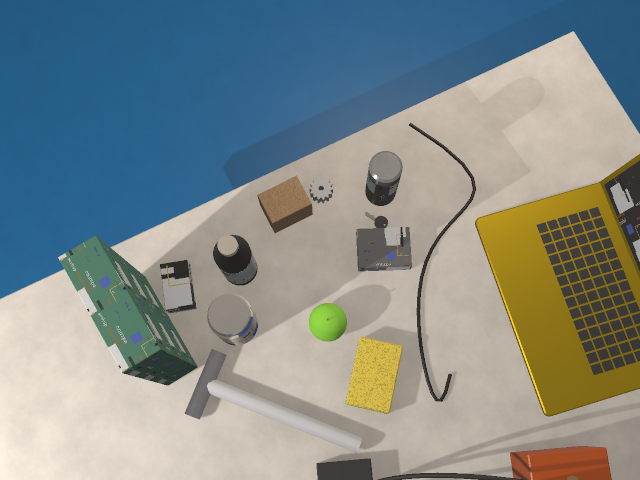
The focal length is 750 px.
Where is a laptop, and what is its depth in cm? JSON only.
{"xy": [573, 288], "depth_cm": 124.8}
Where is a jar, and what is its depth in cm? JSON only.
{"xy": [232, 319], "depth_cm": 113.8}
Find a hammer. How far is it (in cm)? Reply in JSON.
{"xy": [261, 406], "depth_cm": 119.5}
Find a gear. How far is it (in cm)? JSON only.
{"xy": [321, 186], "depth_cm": 129.1}
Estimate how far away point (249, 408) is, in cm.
120.0
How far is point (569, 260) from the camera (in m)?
1.261
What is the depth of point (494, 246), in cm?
126.8
